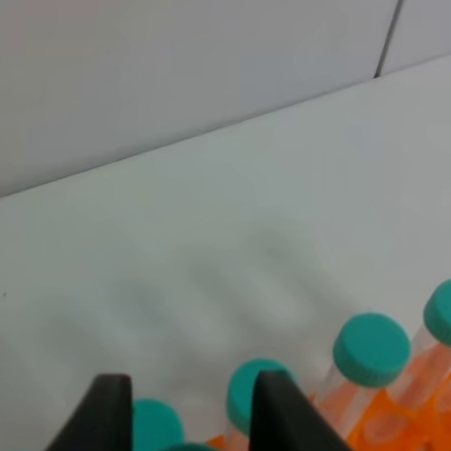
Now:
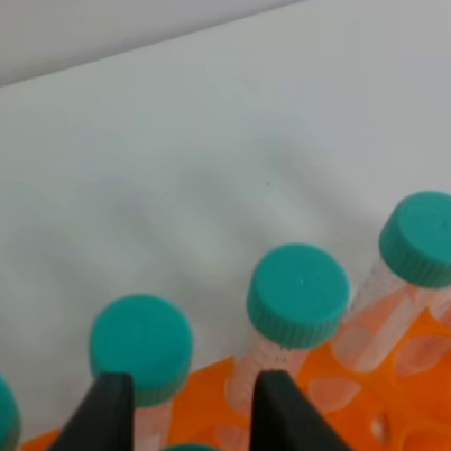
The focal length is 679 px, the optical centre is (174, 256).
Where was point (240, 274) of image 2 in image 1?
[237, 357]
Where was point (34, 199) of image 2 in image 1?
[60, 295]
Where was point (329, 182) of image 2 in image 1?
[312, 274]
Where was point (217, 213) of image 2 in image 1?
[216, 304]
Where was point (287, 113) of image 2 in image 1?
[275, 214]
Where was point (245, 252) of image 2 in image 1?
[241, 338]
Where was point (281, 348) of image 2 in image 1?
hidden
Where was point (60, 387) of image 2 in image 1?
out of view
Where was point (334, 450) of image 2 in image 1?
on the gripper
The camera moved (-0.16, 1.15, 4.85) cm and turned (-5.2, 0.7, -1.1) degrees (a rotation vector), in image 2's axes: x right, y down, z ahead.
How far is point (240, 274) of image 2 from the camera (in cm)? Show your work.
Match in image 1: (237, 357)
Lens distortion: small
With the camera's turn undone = (237, 357) rotated by (5.2, -0.7, 1.1) degrees = (227, 296)
Shift in y = 296 − 274 = 22 px
Pixels from centre = 296 − 256 = 40 px
Depth = (focal length × move down − pixels from centre × move ahead) / shift = (679 × 1.15 − 40 × 4.85) / 22 = (780.85 − 194) / 22 = 586.85 / 22 = 26.7 cm
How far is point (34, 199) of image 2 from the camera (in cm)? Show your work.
Match in image 1: (60, 295)
Lens distortion: small
With the camera's turn undone = (60, 295) rotated by (5.2, -0.7, 1.1) degrees = (51, 231)
Shift in y = 231 − 199 = 32 px
Pixels from centre = 231 − 256 = -25 px
Depth = (focal length × move down − pixels from centre × move ahead) / shift = (679 × 1.15 − (-25) × 4.85) / 32 = (780.85 − (-121.25)) / 32 = 902.1 / 32 = 28.2 cm
